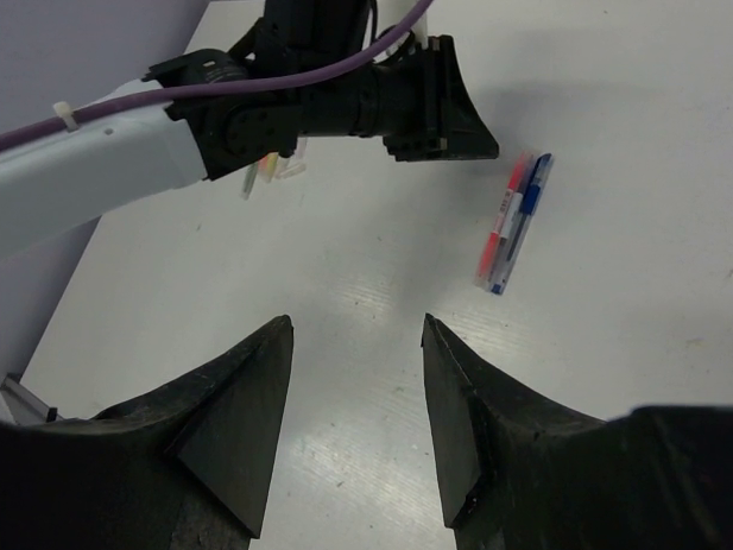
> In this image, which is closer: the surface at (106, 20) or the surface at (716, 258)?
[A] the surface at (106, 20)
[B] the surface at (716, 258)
B
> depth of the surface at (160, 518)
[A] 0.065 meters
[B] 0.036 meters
A
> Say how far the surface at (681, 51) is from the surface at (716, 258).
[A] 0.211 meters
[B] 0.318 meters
A
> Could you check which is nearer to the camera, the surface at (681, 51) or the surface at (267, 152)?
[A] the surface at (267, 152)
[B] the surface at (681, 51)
A
